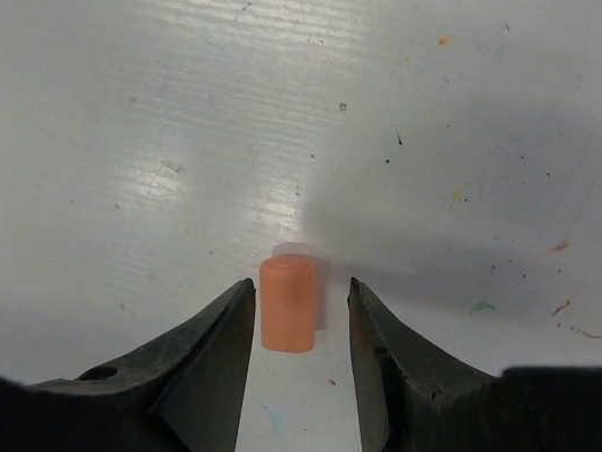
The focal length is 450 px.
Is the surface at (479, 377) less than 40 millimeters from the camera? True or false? false
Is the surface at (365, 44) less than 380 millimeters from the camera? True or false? true
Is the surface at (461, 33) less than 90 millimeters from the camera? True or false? false
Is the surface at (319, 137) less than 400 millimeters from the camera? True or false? true
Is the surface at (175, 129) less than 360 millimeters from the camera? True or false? true
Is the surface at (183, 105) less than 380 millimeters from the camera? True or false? true
